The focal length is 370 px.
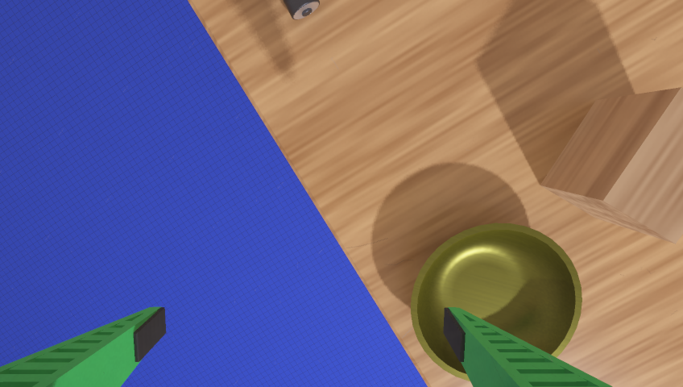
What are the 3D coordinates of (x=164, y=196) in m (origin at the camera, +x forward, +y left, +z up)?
(1.102, 0.525, -0.008)

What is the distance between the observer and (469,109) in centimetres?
17.8

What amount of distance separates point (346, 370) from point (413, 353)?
1089 mm

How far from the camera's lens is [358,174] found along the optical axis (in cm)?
18.3

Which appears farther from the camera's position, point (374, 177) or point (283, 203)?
point (283, 203)

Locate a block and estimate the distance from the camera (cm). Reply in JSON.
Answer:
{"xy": [627, 164], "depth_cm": 13.6}

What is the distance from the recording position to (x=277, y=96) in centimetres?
17.8

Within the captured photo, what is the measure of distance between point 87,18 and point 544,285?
4.217 feet

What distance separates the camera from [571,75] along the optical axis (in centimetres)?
17.5

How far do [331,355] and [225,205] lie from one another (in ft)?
1.89

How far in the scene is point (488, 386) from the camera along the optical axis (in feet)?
0.28

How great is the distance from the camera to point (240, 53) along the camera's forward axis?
17.6cm

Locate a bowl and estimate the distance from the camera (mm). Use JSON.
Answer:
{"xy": [498, 289], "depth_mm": 187}

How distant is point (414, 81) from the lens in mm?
177

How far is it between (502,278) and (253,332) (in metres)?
1.11

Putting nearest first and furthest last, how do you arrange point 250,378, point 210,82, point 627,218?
point 627,218
point 210,82
point 250,378

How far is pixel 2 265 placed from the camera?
3.742 feet

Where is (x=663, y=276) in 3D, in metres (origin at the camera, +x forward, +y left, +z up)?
(0.189, -0.164, -0.042)

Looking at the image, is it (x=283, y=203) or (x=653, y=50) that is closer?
(x=653, y=50)
